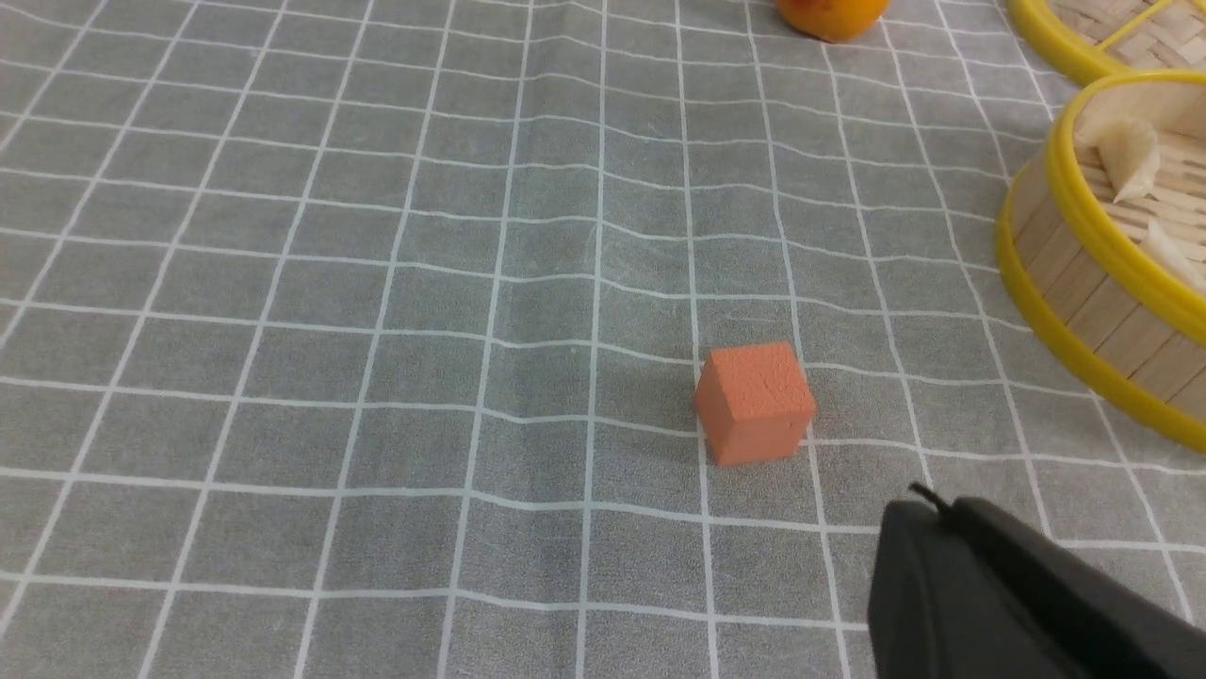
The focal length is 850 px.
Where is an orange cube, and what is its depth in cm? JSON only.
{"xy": [756, 406], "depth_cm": 33.4}
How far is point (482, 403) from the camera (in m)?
0.357
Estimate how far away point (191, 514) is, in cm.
31.4
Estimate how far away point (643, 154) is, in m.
0.473
